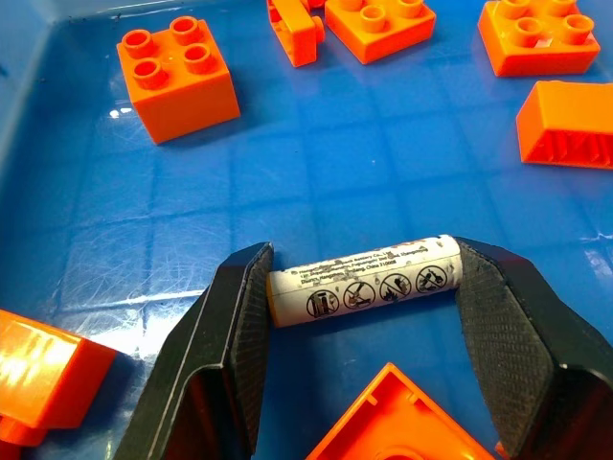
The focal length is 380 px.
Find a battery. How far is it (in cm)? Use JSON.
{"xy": [339, 287], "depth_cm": 9.3}
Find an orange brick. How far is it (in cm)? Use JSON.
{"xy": [177, 77], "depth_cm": 11.7}
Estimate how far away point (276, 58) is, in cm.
14.8
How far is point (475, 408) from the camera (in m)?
0.089
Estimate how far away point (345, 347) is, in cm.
9.7
